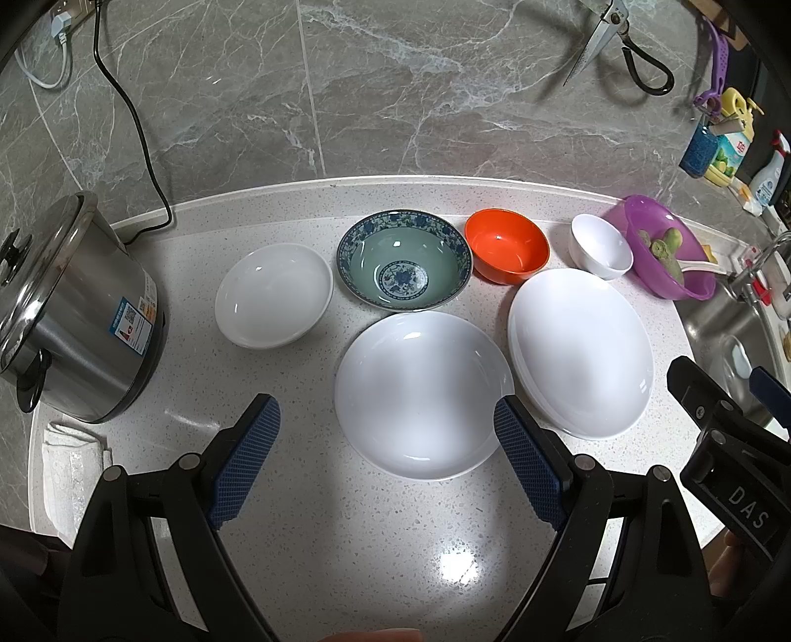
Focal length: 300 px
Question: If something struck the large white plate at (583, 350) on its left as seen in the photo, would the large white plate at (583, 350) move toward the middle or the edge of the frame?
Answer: the edge

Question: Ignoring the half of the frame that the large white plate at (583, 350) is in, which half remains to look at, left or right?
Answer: left

